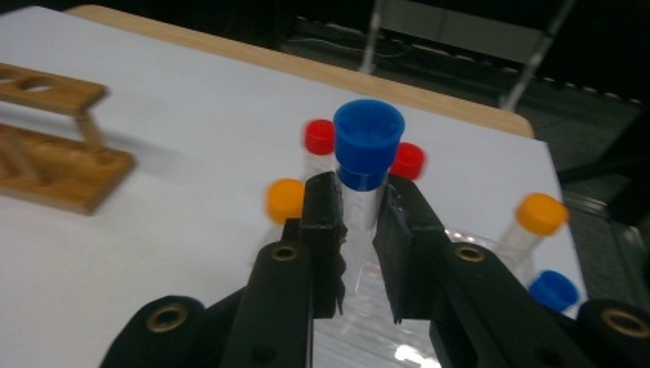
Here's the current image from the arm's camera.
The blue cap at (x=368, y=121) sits 7.0 cm from the camera.
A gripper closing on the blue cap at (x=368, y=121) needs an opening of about 1.3 cm.
